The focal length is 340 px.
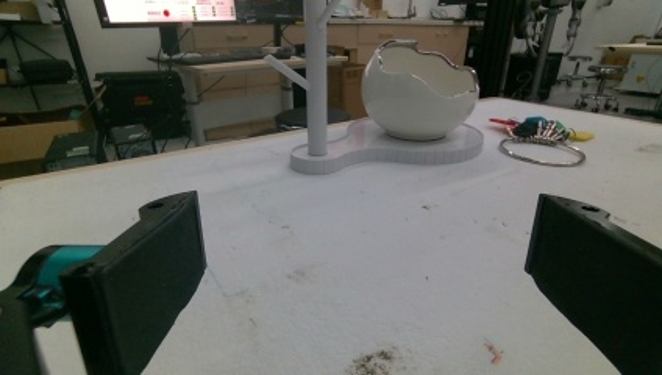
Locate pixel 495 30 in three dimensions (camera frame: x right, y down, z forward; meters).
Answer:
(1.201, -1.147, 2.457)

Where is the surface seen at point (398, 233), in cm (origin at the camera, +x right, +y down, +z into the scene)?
(4.9, 3.3, 24.7)

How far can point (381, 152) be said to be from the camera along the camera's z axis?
14.82 inches

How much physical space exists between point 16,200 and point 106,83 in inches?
91.31

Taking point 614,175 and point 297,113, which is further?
point 297,113

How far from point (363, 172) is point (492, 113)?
0.374 metres

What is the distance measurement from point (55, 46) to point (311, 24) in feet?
10.222

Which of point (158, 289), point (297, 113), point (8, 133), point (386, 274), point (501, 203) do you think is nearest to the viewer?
point (158, 289)

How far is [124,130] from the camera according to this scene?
1572 mm

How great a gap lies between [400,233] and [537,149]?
281 mm

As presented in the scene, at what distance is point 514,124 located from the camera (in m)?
0.492

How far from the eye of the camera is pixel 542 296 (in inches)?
7.38

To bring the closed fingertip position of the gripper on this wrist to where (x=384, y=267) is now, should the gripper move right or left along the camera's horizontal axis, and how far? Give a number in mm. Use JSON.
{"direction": "right", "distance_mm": 24}

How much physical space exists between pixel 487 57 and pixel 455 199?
270.0 centimetres

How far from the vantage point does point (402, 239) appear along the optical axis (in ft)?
0.788

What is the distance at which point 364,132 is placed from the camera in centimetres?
43.2

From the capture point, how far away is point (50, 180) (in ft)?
1.113

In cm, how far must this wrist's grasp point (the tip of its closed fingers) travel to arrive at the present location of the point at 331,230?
14.1

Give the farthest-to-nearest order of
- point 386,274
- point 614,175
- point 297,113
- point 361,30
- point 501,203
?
point 361,30 → point 297,113 → point 614,175 → point 501,203 → point 386,274

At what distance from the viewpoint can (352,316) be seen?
176mm

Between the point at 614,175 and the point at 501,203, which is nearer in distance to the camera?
the point at 501,203

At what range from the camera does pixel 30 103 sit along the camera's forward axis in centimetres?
241.8

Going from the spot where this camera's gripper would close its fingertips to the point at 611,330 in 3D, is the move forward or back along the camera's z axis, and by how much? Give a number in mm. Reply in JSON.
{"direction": "back", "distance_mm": 46}

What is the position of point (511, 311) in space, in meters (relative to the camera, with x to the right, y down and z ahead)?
(0.095, 0.066, 0.178)

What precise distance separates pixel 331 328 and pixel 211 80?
6.080 ft

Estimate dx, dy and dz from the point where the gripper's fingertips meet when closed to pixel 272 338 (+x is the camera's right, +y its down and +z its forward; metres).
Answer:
(-0.038, 0.065, 0.050)

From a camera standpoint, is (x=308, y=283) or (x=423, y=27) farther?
(x=423, y=27)
